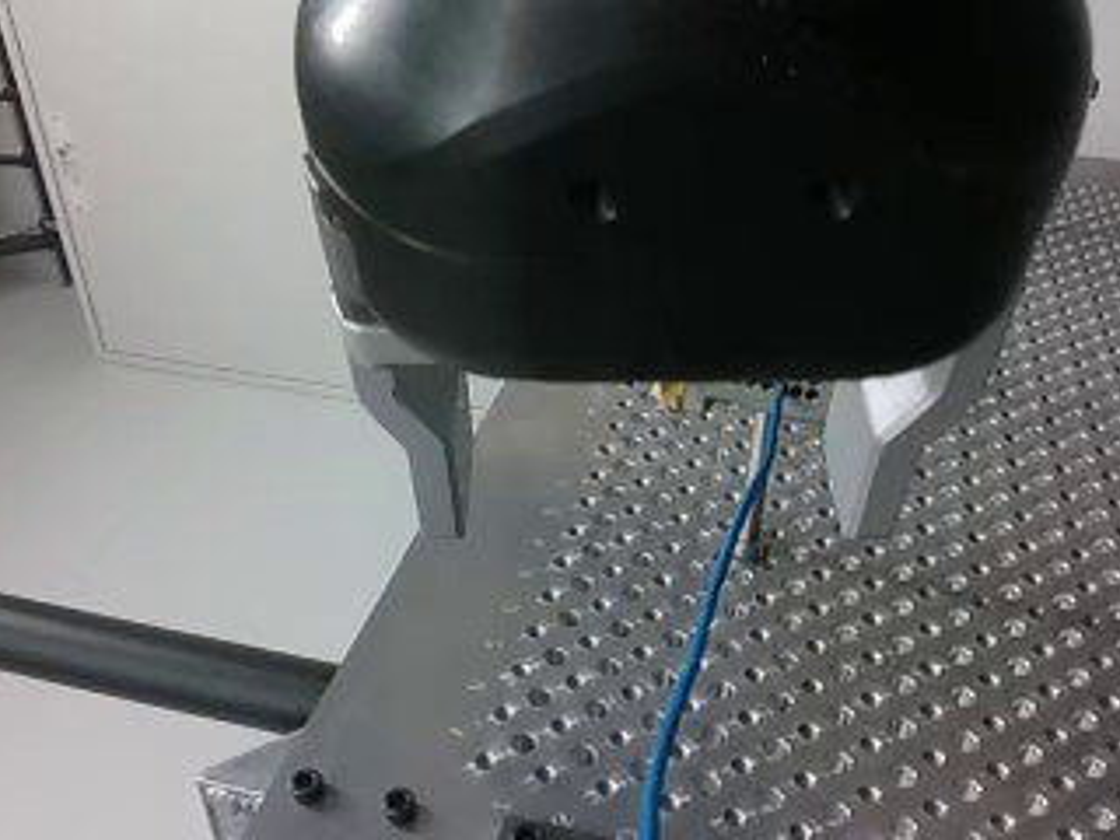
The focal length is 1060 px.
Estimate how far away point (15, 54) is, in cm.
152.9
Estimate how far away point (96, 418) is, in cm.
171.7
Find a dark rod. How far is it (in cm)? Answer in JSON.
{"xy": [180, 673], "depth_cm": 41.3}
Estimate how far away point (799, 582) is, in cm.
41.9
